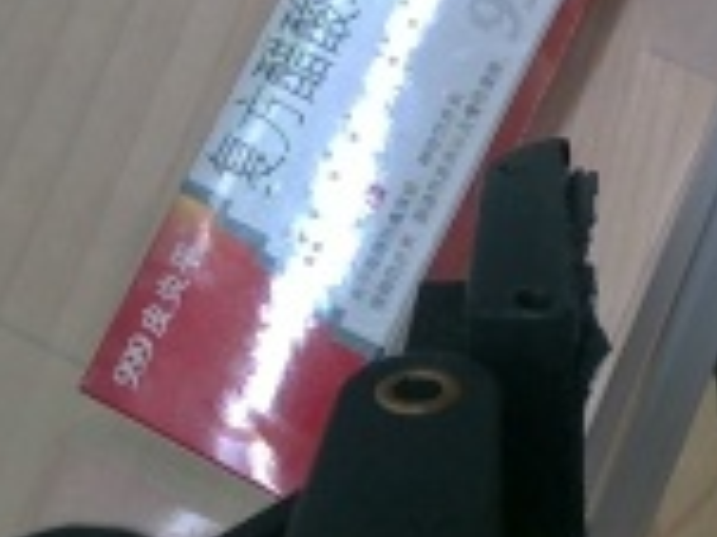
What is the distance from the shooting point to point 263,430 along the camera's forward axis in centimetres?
16.0

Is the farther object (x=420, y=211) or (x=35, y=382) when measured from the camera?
(x=35, y=382)

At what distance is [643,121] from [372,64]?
50 millimetres

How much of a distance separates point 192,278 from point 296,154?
2.4 cm

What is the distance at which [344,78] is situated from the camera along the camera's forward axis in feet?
0.522

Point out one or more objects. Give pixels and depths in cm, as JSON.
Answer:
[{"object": "carton", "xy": [415, 30], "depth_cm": 15.7}]

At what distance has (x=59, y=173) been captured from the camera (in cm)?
19.9

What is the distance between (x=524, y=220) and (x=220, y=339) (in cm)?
8.2

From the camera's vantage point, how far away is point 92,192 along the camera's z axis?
0.198 metres

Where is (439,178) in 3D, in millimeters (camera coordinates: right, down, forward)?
(12, -14, 156)

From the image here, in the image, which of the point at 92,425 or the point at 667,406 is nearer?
the point at 667,406

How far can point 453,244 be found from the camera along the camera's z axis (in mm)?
156

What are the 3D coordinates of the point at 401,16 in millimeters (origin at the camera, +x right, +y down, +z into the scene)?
(7, -39, 157)

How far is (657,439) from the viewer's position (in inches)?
3.22

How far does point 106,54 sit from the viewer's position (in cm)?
19.8

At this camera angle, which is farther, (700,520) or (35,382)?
(35,382)

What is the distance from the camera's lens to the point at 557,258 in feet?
0.274

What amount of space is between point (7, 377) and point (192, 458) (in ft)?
0.122
